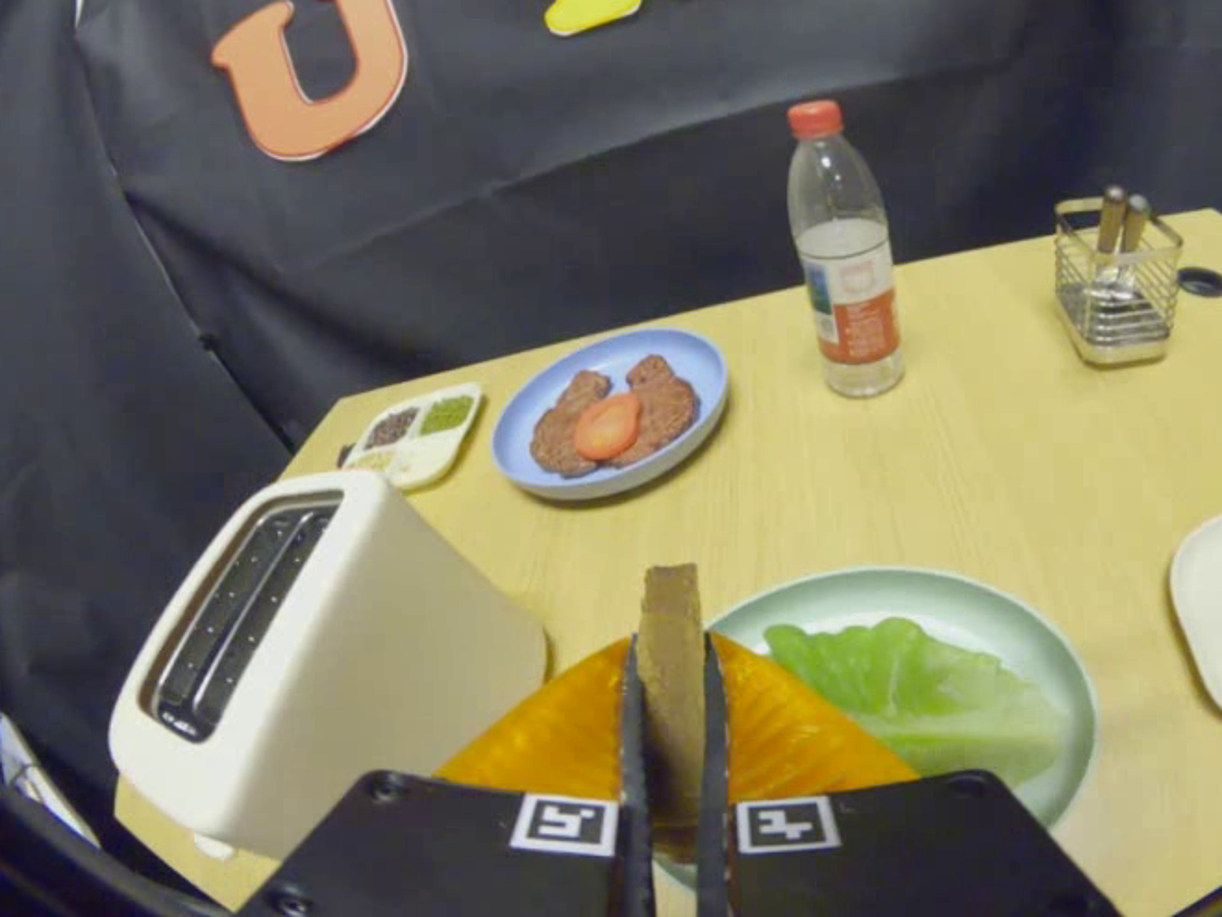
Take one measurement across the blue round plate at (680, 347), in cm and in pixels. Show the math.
Actual size ≈ 21.3 cm
Edge pixels: (501, 471), (725, 359)
Apparent size = √((725 − 501)² + (471 − 359)²) = 250 px
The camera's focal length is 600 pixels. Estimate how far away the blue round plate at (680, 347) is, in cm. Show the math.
Distance = focal length × actual size / apparent size = 600 × 21.3 / 250 = 51.1 cm
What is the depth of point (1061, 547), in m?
0.269
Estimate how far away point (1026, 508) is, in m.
0.302
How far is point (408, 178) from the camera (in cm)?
67.9
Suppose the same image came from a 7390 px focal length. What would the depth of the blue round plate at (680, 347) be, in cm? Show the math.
Distance = focal length × actual size / apparent size = 7390 × 21.3 / 250 = 629.6 cm
